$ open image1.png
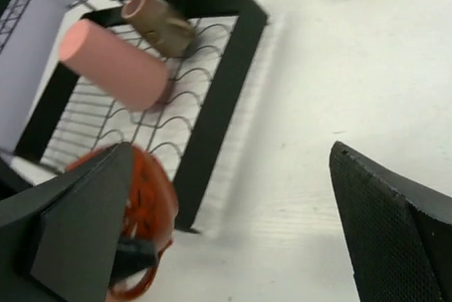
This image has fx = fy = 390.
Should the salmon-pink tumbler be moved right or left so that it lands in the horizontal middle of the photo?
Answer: Right.
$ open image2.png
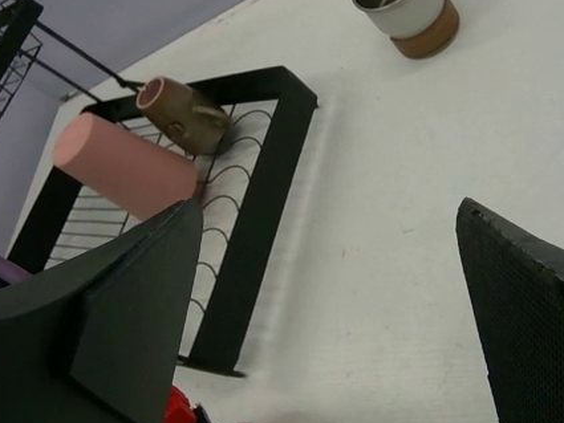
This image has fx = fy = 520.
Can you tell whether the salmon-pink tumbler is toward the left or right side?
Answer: Left.
